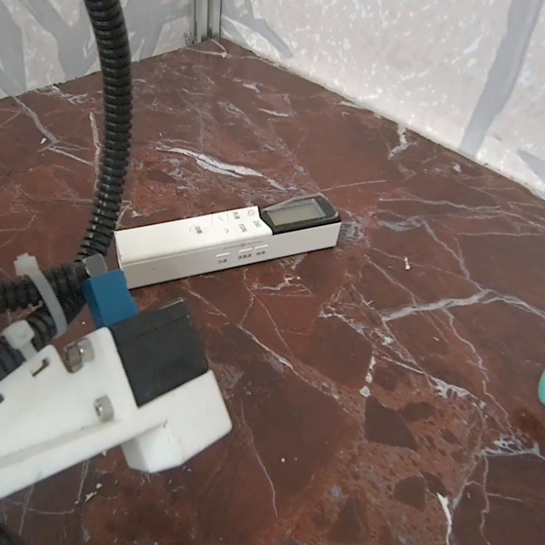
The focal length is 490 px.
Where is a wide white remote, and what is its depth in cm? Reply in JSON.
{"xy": [165, 251], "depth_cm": 31.3}
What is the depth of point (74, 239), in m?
0.354
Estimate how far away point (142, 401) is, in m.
0.149
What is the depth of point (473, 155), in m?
0.480
